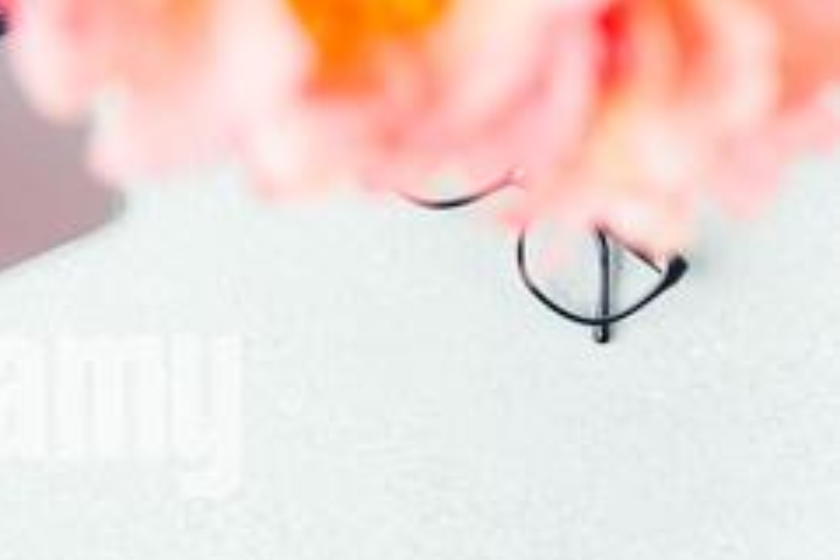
Query: camera to the black eyeglasses at [610, 271] distance pls
Options: 1.125m | 2.069m
Result: 1.125m
Query: How far would I have to move to get from the black eyeglasses at [610, 271] to the surface at [309, 43] in a straight line?
Options: 0.958m | 0.373m | 0.233m | 0.598m
Result: 0.373m
Query: How far away does the surface at [561, 554] sit from the point where this was shot?
Options: 1.132m | 0.447m | 0.711m
Result: 1.132m
Query: Estimate the true distance between the surface at [561, 554] and the surface at [5, 323].
Options: 0.047m | 0.216m | 0.101m
Result: 0.216m
Query: Range to the surface at [5, 323]?
Options: 1.997m | 1.131m
Result: 1.131m
